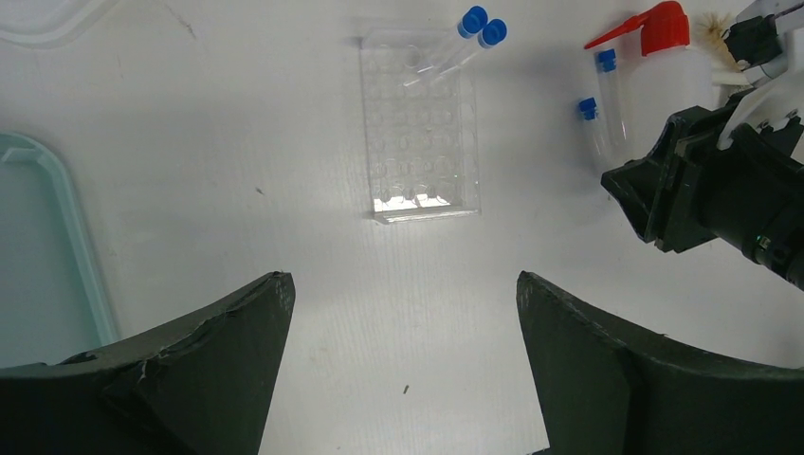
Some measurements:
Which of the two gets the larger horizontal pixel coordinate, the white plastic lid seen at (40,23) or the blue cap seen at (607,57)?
the blue cap
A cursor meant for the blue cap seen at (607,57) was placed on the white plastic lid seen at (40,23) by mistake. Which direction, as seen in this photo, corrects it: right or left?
right
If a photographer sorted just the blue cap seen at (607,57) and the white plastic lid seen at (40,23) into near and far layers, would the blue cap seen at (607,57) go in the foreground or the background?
the background
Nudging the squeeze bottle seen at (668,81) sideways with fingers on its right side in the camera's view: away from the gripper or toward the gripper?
toward the gripper
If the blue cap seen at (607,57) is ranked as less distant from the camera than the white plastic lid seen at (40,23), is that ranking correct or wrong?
wrong
